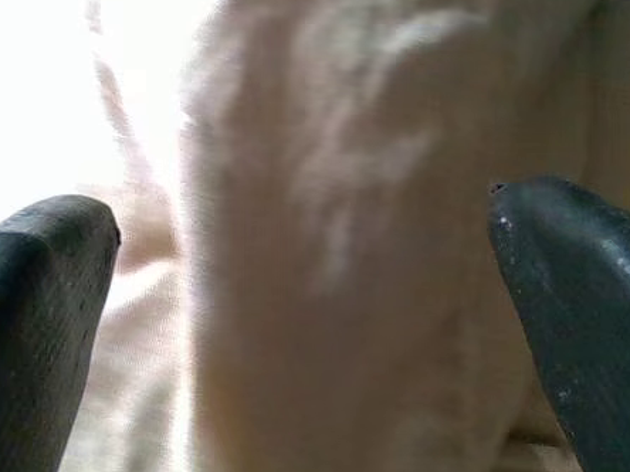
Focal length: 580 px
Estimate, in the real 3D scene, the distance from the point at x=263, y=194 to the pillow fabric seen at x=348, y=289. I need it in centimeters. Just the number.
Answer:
2.8
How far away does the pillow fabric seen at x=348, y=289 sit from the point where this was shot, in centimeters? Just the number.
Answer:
12.4
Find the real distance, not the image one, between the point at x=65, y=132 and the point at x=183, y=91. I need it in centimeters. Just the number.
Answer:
4.2
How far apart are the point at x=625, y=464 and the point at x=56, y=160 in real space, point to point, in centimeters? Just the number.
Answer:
13.5
